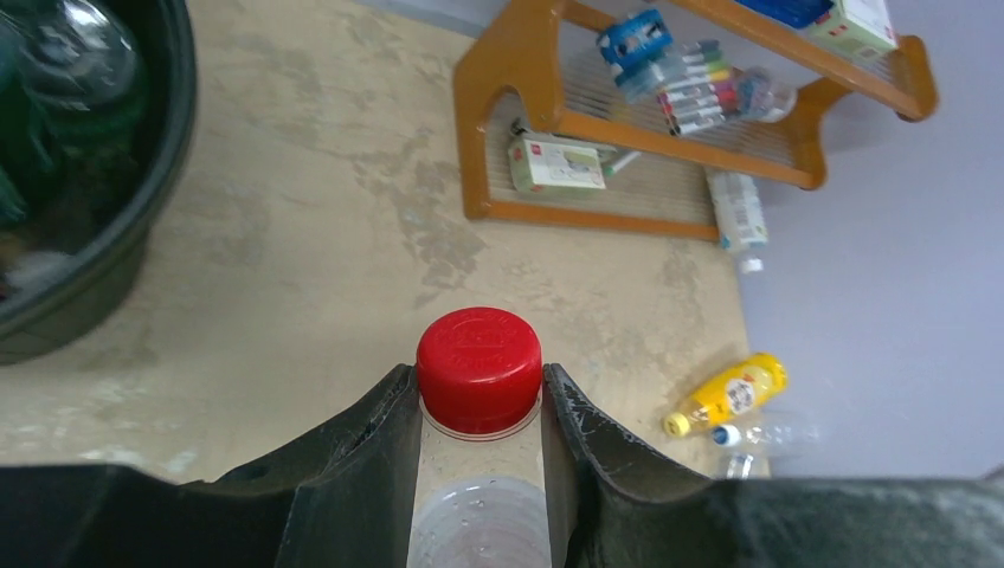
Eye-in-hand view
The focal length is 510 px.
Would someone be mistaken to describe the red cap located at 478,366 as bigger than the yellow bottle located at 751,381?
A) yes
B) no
A
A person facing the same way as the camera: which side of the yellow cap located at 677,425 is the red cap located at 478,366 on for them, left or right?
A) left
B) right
A
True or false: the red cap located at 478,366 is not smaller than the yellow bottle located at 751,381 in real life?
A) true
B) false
B
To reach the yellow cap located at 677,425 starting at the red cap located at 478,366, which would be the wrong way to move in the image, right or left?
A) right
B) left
B
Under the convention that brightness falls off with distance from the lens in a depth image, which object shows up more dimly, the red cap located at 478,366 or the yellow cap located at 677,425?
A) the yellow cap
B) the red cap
A
